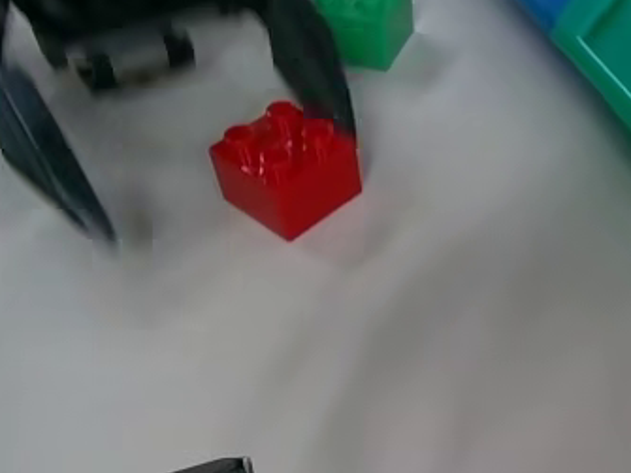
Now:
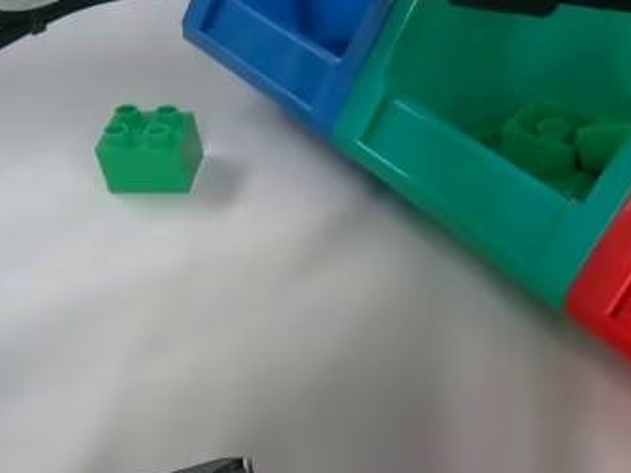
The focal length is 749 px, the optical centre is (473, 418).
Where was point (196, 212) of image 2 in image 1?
[391, 92]
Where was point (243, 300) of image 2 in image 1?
[413, 203]
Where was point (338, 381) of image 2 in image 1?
[489, 317]
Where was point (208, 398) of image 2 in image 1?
[347, 305]
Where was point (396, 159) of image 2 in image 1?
[618, 67]
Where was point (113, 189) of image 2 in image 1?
hidden
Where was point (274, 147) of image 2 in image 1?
[490, 34]
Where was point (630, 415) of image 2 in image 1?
out of view
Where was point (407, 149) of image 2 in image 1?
out of view
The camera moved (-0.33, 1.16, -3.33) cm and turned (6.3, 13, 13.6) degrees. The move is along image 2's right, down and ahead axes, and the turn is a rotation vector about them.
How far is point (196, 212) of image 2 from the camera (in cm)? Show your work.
In image 1: (391, 92)
Lens distortion: small
Corrected for the turn = (391, 92) rotated by (-6.3, -13, -13.6) degrees = (152, 217)
Shift in x = 152 - 196 = -44 px
Pixels from centre = 152 - 473 = -321 px
Depth = (focal length * move right - pixels from centre * move ahead) / shift = (749 * (-0.33) - (-321) * (-3.33)) / (-44) = (-247.17 - 1068.93) / (-44) = -1316.1 / (-44) = 29.9 cm
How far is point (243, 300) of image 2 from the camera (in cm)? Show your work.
In image 1: (413, 203)
Lens distortion: small
Corrected for the turn = (413, 203) rotated by (-6.3, -13, -13.6) degrees = (199, 322)
Shift in x = 199 - 243 = -44 px
Pixels from centre = 199 - 473 = -274 px
Depth = (focal length * move right - pixels from centre * move ahead) / shift = (749 * (-0.33) - (-274) * (-3.33)) / (-44) = (-247.17 - 912.42) / (-44) = -1159.59 / (-44) = 26.4 cm
